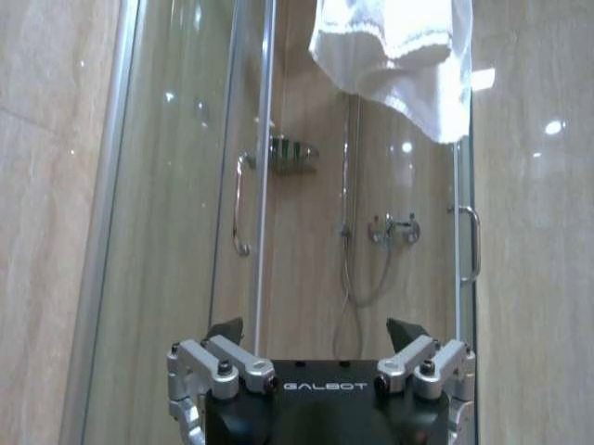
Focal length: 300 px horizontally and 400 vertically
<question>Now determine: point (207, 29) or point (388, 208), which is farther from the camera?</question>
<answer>point (388, 208)</answer>
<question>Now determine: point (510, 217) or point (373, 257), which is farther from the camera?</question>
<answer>point (373, 257)</answer>
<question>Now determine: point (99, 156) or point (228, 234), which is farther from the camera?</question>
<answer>point (99, 156)</answer>
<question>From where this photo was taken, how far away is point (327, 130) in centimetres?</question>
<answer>approx. 143.6 centimetres</answer>
